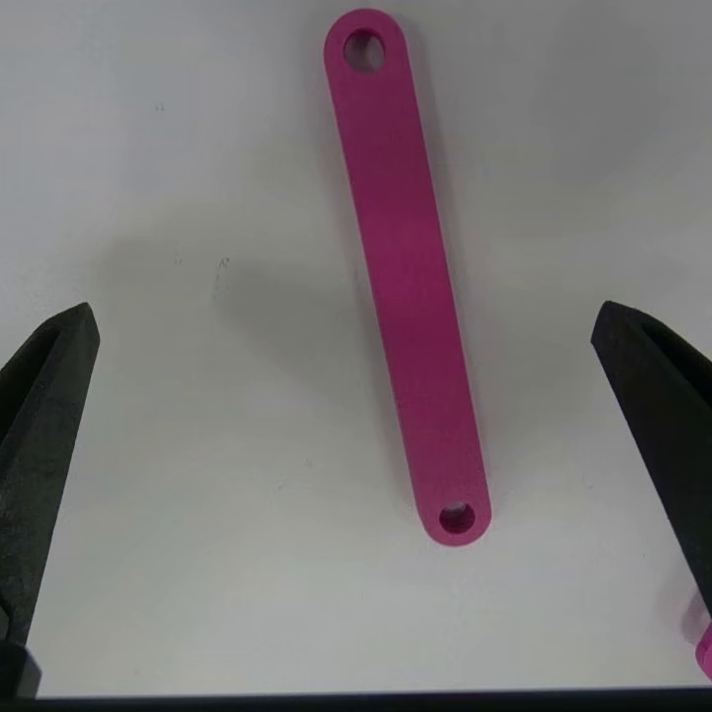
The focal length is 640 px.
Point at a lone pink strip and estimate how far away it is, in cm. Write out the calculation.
Position in the image: (406, 287)
Endpoints: (371, 285), (448, 270)
Size in pixels = sqrt((448 - 371)^2 + (285 - 270)^2) = 78 px
True size: about 1.8 cm
Distance = focal length * true size / size in pixels = 640 * 1.8 / 78 = 14.8 cm
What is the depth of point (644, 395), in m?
0.104
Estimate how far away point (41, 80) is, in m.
0.144
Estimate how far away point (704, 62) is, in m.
0.143
